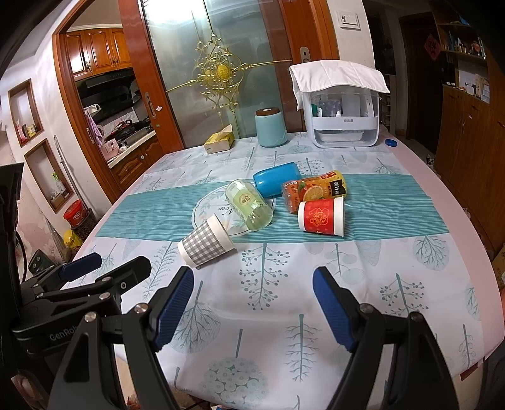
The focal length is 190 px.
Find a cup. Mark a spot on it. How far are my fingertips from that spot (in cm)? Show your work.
Where the fingertips would meet: at (254, 270), depth: about 12.9 cm
Cup: at (209, 241), depth: about 30.4 cm
Forward = object depth - fingertip depth = 30.4 - 12.9 = 17.5 cm
Right of the fingertips: about -7.2 cm
Down from the fingertips: about 0.2 cm
Distance = sqrt(forward^2 + right^2 + down^2) = sqrt(17.5^2 + (-7.2)^2 + 0.2^2) = 18.9 cm
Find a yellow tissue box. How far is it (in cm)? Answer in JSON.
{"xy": [220, 141], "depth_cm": 71.5}
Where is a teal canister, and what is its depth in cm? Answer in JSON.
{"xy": [270, 128], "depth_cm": 62.6}
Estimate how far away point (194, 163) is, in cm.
71.1
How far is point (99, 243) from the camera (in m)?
0.458
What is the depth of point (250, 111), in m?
0.779
